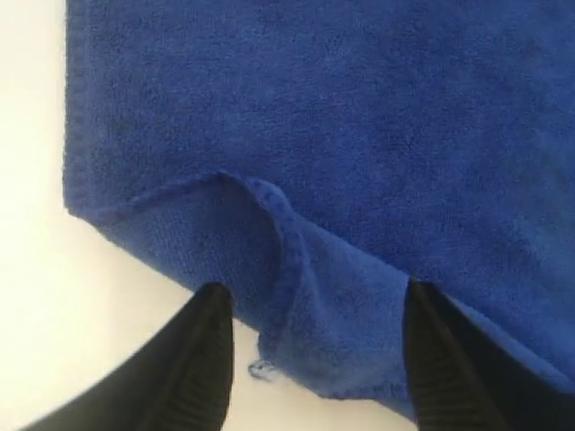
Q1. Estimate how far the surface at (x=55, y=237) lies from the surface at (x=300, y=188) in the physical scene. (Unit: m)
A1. 0.075 meters

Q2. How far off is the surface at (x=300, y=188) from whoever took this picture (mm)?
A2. 166 millimeters

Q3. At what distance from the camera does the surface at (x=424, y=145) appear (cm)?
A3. 17.3 centimeters

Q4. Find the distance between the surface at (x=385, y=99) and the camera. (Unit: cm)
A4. 17.2 centimeters

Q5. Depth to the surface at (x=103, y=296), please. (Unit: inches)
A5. 6.6 inches

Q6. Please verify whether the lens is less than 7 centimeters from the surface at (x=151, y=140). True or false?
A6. false

